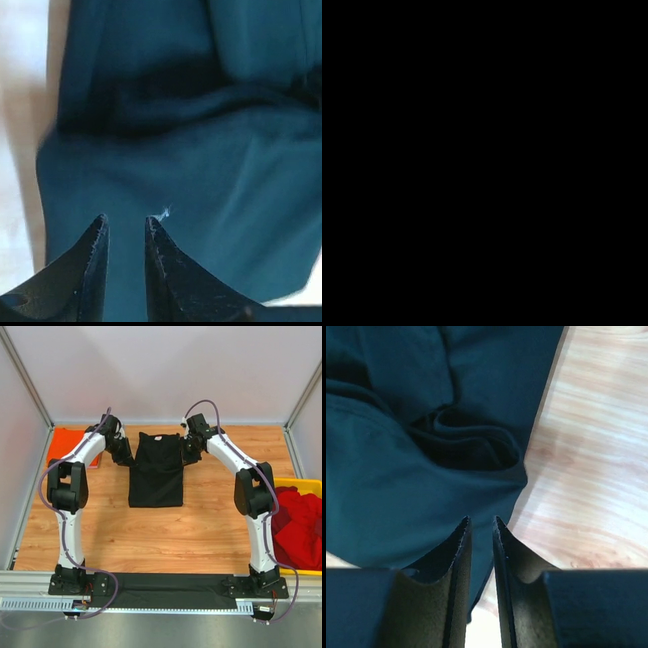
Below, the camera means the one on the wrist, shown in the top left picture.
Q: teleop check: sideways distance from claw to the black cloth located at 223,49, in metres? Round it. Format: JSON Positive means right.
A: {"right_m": 0.04}
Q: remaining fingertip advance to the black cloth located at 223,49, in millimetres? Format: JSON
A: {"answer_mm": 79}
